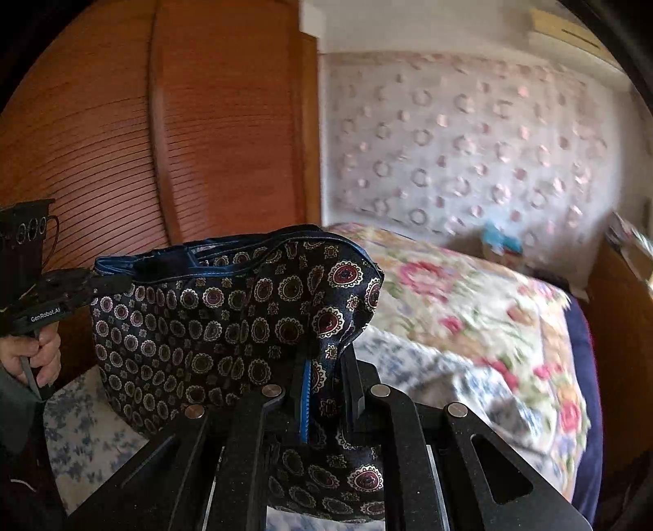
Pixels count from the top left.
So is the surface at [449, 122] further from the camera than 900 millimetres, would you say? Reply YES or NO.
YES

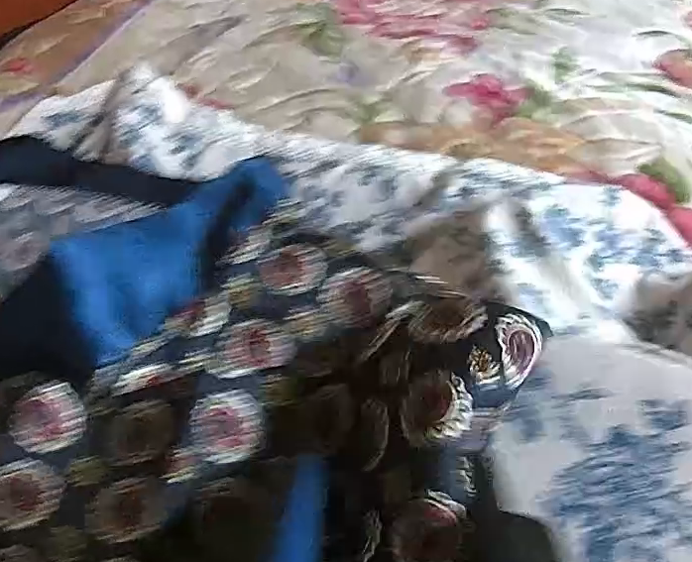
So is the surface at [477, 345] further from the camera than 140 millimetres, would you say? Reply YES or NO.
NO

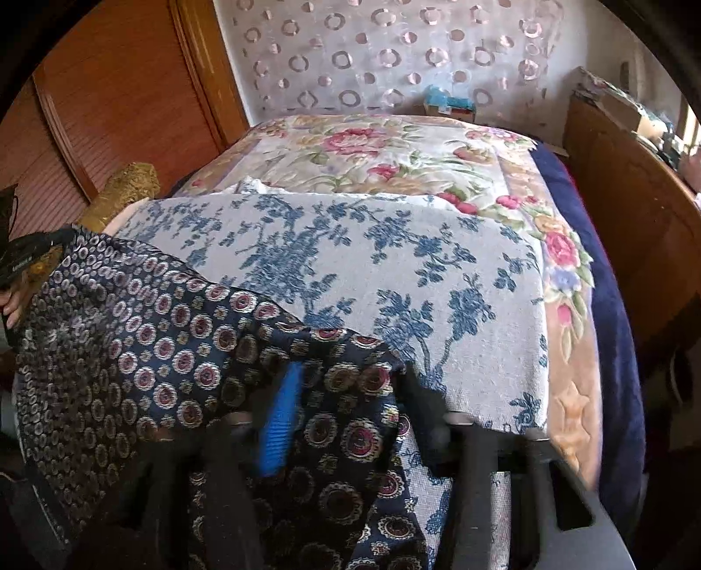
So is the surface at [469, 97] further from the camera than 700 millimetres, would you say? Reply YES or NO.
YES

